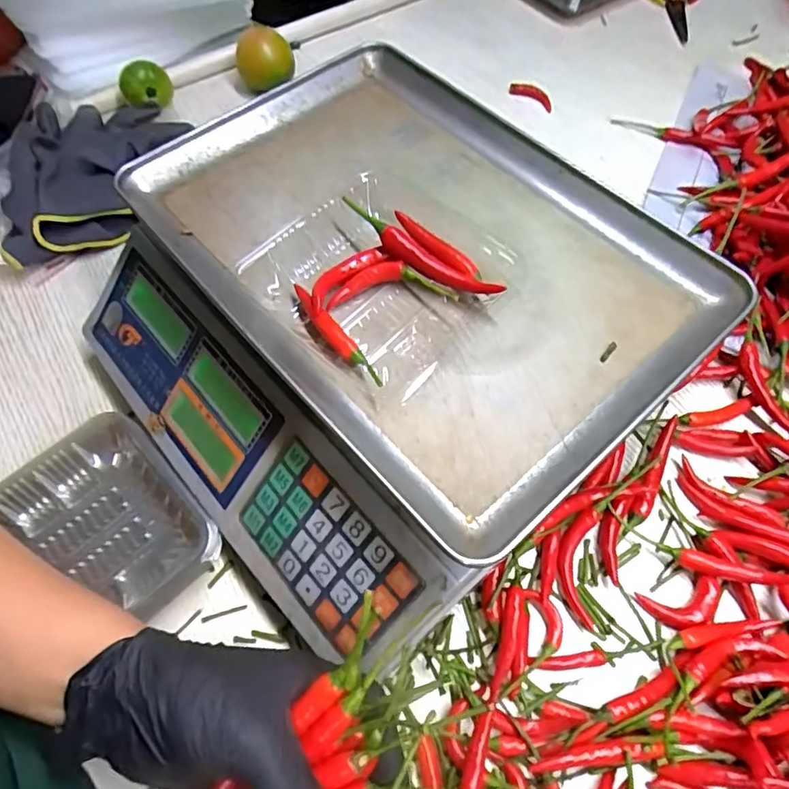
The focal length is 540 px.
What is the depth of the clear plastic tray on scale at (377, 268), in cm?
30.7
